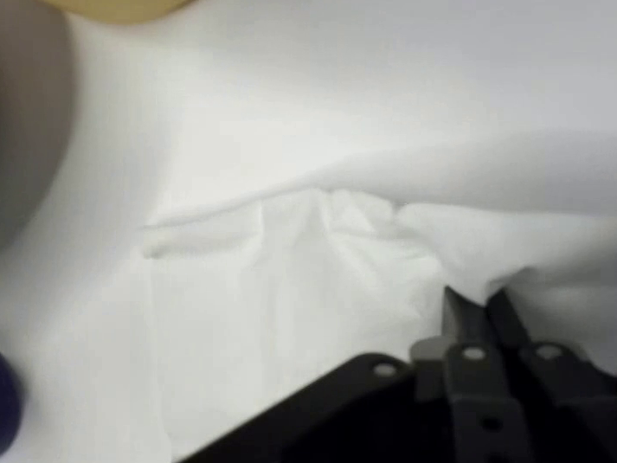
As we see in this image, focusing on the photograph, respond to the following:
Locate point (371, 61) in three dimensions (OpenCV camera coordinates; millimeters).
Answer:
(19, -52, 194)

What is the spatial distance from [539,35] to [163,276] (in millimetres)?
141

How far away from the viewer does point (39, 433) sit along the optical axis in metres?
0.24

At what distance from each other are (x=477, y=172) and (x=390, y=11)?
5.5 cm

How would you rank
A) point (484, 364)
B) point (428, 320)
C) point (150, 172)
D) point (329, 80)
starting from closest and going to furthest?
point (484, 364), point (428, 320), point (329, 80), point (150, 172)

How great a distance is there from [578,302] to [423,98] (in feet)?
0.24

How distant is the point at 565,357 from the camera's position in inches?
4.80

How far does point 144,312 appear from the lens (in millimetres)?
222

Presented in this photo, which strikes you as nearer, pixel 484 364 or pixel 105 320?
pixel 484 364

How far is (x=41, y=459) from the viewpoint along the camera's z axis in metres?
0.24

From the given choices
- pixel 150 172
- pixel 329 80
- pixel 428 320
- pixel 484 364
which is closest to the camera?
pixel 484 364

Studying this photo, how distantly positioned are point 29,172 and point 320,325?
12.1 cm

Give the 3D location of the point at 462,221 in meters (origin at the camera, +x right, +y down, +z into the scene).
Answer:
(0.040, -0.003, 0.162)

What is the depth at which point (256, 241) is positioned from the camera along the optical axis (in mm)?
204

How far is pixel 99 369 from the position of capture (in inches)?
8.99

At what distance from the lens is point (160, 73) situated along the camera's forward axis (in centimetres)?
21.7

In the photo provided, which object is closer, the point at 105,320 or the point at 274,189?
the point at 274,189

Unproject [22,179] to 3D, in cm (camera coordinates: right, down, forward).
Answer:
(-10.1, -1.8, 23.5)

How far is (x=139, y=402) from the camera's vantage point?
22.4 cm

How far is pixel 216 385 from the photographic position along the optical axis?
212mm

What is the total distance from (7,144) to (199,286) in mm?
89

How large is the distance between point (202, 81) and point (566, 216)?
0.12 m

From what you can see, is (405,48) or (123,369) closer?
(405,48)
